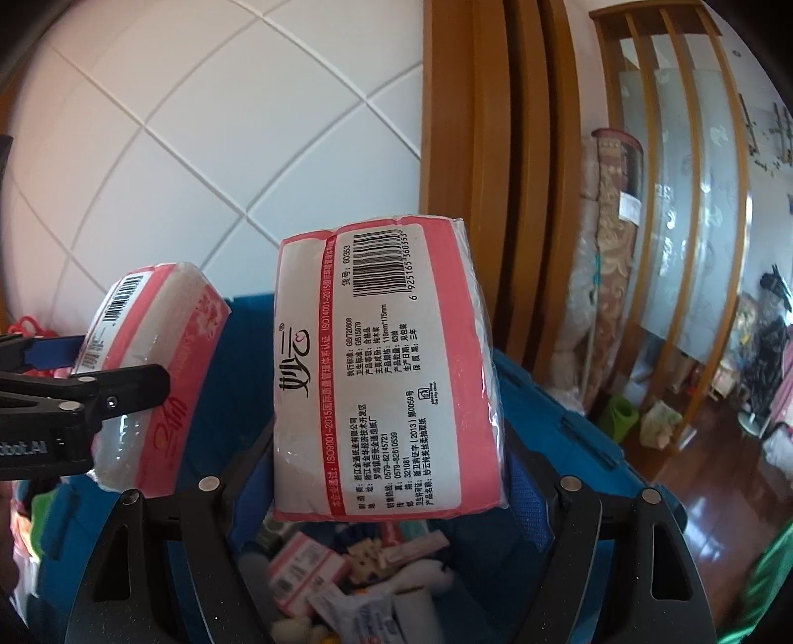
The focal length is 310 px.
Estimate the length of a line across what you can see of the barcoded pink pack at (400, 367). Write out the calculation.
True size ≈ 7.0 cm
Edges: (275, 371), (492, 365)
Apparent size = sqrt((492 - 275)^2 + (371 - 365)^2) = 217 px
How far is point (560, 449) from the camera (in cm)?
20.6
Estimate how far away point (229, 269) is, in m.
0.683
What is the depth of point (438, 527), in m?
0.388
